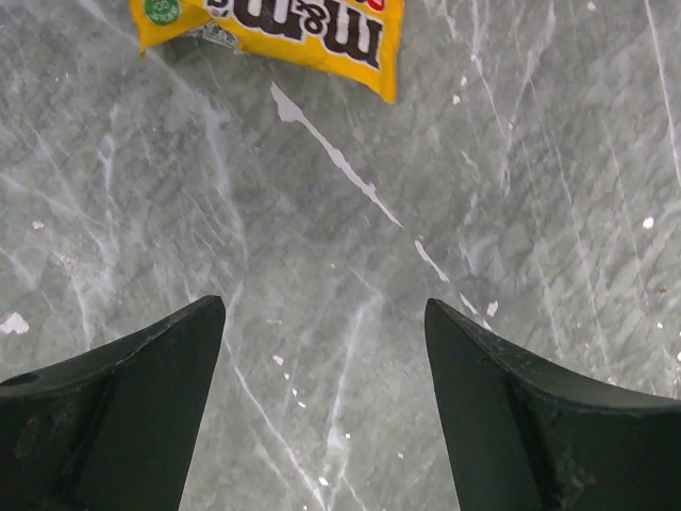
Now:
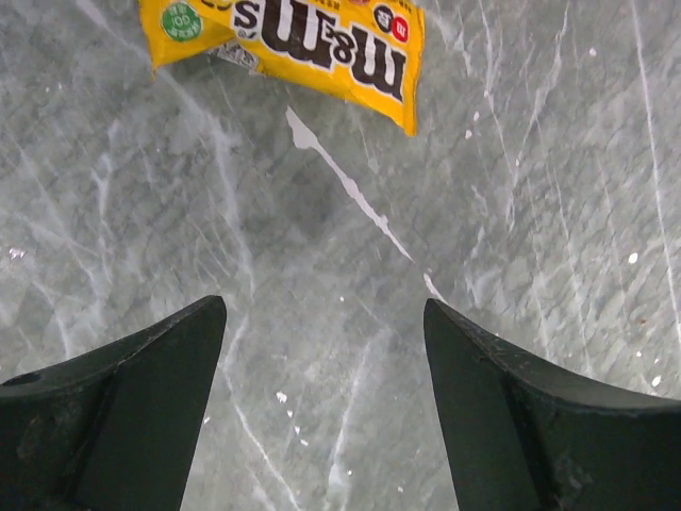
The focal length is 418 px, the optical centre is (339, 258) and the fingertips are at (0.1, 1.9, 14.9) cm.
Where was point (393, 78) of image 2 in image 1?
[367, 45]
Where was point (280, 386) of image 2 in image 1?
[276, 350]
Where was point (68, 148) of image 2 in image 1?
[76, 131]
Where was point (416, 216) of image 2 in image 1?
[404, 183]
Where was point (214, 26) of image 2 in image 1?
[191, 8]
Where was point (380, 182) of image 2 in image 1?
[366, 151]
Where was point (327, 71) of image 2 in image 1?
[298, 43]
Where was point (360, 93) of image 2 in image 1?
[333, 62]
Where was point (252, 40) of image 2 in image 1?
[225, 18]
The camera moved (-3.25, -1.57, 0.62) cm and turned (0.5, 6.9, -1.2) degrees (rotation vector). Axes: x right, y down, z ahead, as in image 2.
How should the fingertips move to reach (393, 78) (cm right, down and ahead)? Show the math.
Match in image 1: (367, 45)
Lens distortion: small
Corrected for the turn = (367, 45) rotated by (-0.5, -6.9, 1.2) degrees = (321, 50)
Disparity in x = 321 - 393 = -72 px
Pixels from centre = 321 - 339 = -18 px
Depth = (focal length * move right - pixels from centre * move ahead) / disparity = (418 * (-3.25) - (-18) * 0.62) / (-72) = (-1358.5 - (-11.16)) / (-72) = -1347.34 / (-72) = 18.7 cm
Right of the camera = (x - centre x) * depth / focal length = (393 - 339) * 18.7 / 418 = 2.4 cm
Down from the camera = (y - centre y) * depth / focal length = (78 - 258) * 18.7 / 418 = -8.1 cm
From the fingertips = (right, down, depth) - fingertips = (2.4, -8.1, 18.7) - (0.1, 1.9, 14.9) = (2.3, -10.0, 3.8) cm
Between the fingers? no
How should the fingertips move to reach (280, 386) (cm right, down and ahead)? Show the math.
Match in image 1: (276, 350)
Lens distortion: small
Corrected for the turn = (276, 350) rotated by (-0.5, -6.9, 1.2) degrees = (221, 354)
Disparity in x = 221 - 280 = -59 px
Pixels from centre = 221 - 339 = -118 px
Depth = (focal length * move right - pixels from centre * move ahead) / disparity = (418 * (-3.25) - (-118) * 0.62) / (-59) = (-1358.5 - (-73.16)) / (-59) = -1285.34 / (-59) = 21.8 cm
Right of the camera = (x - centre x) * depth / focal length = (280 - 339) * 21.8 / 418 = -3.1 cm
Down from the camera = (y - centre y) * depth / focal length = (386 - 258) * 21.8 / 418 = 6.7 cm
From the fingertips = (right, down, depth) - fingertips = (-3.1, 6.7, 21.8) - (0.1, 1.9, 14.9) = (-3.2, 4.8, 6.9) cm
Between the fingers? no
